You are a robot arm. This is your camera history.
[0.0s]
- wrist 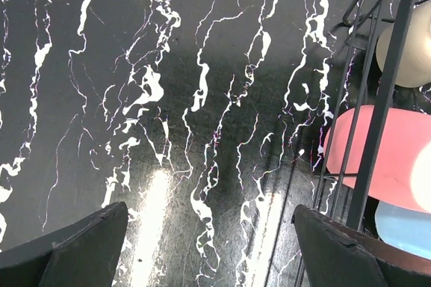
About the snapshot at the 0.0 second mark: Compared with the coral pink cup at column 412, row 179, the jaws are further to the left in the image.
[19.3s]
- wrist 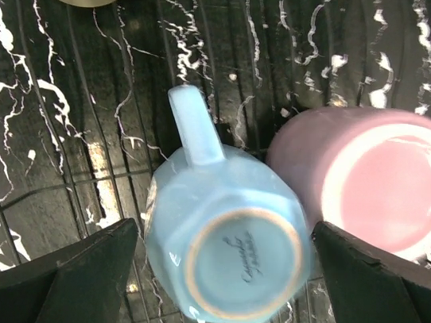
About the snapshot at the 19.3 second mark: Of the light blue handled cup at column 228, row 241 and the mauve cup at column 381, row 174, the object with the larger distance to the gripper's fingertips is the mauve cup.
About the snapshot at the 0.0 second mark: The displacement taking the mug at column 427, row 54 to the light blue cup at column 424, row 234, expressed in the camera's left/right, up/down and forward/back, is 1.6 centimetres to the left, 14.3 centimetres down and 1.9 centimetres back.
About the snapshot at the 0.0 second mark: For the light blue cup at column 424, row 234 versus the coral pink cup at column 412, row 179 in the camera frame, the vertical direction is down.
